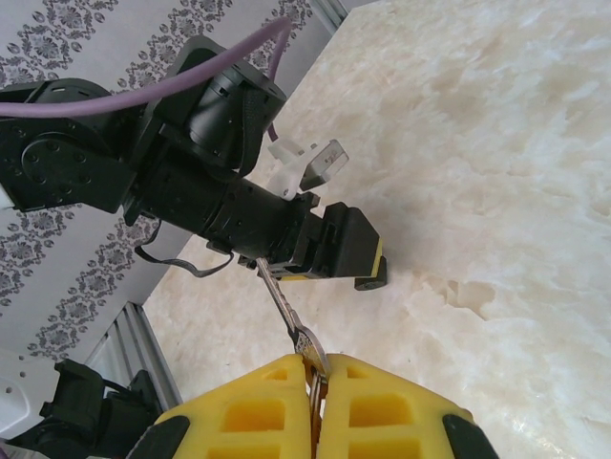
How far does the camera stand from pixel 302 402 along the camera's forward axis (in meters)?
0.068

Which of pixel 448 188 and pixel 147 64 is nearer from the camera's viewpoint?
pixel 448 188

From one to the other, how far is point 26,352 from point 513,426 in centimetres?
76.9

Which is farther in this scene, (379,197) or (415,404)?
(379,197)

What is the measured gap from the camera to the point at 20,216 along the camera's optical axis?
0.605 m

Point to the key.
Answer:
(287, 308)

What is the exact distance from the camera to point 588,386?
0.222m

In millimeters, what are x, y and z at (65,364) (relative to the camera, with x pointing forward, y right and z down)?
(420, -272, 148)

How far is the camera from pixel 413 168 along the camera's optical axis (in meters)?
0.408

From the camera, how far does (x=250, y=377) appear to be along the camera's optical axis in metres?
0.078

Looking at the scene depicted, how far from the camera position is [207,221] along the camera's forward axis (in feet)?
0.882

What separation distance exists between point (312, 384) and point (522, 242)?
10.75 inches

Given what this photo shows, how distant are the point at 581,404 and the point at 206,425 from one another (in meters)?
0.249

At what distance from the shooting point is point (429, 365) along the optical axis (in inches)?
11.42

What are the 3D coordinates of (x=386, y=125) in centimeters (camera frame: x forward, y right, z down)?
(47.9, 10.3, -13.7)

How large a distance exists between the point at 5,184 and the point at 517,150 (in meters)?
0.385

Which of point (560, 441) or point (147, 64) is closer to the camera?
point (560, 441)

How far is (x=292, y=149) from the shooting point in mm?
335
